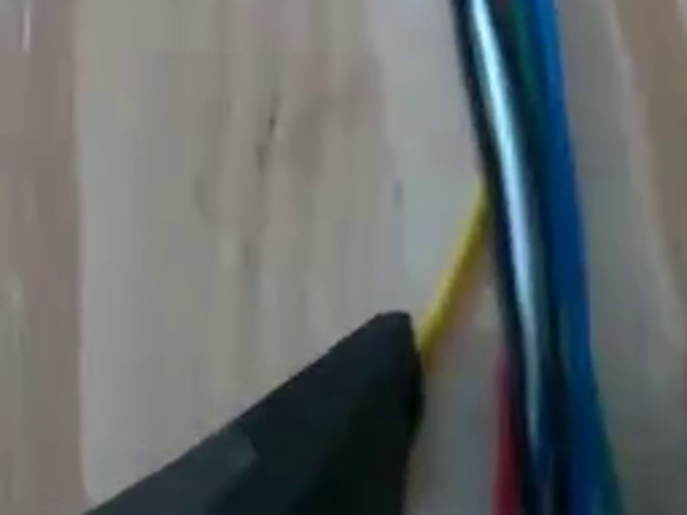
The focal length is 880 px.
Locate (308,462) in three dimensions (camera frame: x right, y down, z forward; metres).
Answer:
(-0.002, 0.015, 0.069)

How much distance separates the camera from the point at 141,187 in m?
0.106

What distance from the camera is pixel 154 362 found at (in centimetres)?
10.1

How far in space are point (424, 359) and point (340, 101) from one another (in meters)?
0.032

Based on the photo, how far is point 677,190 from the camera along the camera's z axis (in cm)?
9.7

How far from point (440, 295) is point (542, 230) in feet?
0.046

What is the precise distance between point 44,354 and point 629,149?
71 millimetres

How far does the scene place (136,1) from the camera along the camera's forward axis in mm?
113

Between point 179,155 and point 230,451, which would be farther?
point 179,155

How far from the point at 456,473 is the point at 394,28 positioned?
0.174ft

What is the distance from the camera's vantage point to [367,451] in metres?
0.081

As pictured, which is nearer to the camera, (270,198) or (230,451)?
(230,451)

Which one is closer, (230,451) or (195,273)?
(230,451)

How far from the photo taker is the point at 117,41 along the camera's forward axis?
112mm

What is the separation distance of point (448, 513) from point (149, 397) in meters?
0.035

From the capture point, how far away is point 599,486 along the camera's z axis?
93mm

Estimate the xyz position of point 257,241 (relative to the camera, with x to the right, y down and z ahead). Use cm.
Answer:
(-1.0, -0.2, 10.3)

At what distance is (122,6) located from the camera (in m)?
0.113

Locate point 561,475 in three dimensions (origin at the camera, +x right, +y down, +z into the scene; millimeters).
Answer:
(24, 24, 94)

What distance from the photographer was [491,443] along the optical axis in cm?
9.5

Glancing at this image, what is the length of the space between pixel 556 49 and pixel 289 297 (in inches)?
1.72
